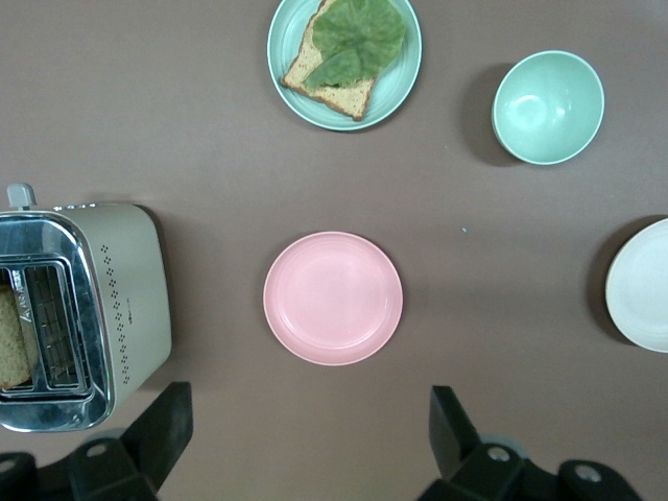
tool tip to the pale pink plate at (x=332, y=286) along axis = 42.9 centimetres
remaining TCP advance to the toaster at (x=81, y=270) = 26.1 centimetres
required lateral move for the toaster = left
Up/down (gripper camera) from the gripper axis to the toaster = up
